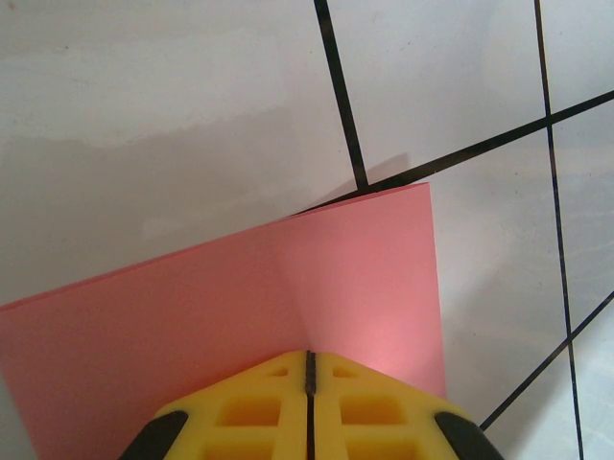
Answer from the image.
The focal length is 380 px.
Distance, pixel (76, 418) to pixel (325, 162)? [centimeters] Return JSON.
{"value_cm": 7.4}
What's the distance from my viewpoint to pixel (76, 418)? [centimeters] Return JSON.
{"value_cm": 6.9}
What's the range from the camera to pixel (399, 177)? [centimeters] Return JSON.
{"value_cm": 10.7}
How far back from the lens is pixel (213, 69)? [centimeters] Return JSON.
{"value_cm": 7.7}
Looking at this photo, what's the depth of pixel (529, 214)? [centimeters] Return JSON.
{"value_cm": 14.6}
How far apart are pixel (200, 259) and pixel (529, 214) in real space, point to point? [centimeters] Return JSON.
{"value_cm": 12.8}
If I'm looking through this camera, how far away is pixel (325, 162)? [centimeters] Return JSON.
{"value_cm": 9.4}
